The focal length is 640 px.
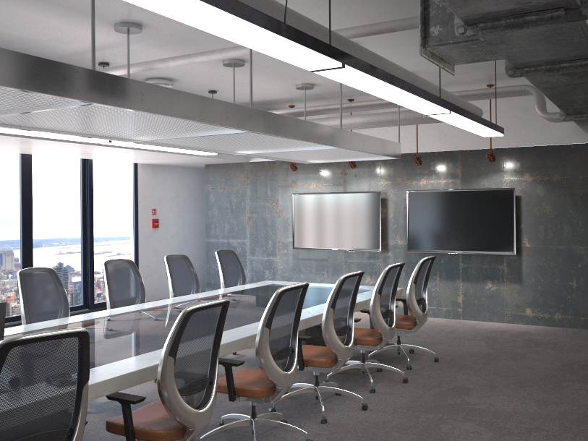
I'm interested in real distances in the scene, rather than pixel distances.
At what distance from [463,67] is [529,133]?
202 centimetres

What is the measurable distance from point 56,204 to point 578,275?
7899 millimetres

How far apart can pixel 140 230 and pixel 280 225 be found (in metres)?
2.64

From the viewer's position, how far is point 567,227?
28.9 feet

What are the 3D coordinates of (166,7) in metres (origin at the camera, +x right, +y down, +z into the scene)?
(-0.49, -0.83, 2.48)

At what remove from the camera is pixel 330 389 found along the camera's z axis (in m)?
5.40

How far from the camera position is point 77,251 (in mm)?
10639

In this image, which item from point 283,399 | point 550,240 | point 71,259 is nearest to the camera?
point 283,399

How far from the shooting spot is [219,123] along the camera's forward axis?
15.6 feet

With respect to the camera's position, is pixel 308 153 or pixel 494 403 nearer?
pixel 494 403

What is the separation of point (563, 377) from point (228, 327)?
3.44 meters

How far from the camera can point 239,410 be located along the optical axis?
537 centimetres

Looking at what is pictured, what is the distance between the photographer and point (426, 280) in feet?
23.2

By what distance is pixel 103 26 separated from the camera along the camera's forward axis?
19.1ft

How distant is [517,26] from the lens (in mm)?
3384

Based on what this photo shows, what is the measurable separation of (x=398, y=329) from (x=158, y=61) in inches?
149

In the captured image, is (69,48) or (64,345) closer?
(64,345)

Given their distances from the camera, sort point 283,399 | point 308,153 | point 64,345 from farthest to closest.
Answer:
point 308,153 > point 283,399 > point 64,345

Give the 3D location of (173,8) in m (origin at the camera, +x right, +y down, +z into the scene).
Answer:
(-0.47, -0.83, 2.49)

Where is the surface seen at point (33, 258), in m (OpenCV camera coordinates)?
(-4.00, 0.58, 9.91)

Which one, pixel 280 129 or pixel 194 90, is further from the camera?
pixel 194 90

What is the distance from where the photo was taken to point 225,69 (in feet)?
24.9

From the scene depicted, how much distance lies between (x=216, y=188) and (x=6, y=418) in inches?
362
